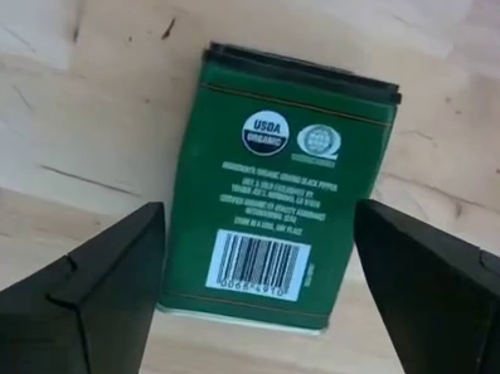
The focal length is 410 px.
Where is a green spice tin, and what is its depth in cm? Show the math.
Location: (291, 120)
Endpoints: (244, 318), (305, 62)
Size in pixels = √((305 - 244)² + (318 - 62)²) = 263 px
Actual size ≈ 7.9 cm
Distance = focal length · actual size / size in pixels = 410 · 7.9 / 263 = 12.3 cm
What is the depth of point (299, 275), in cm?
12.6
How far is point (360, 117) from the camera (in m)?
0.115
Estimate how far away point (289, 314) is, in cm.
12.8
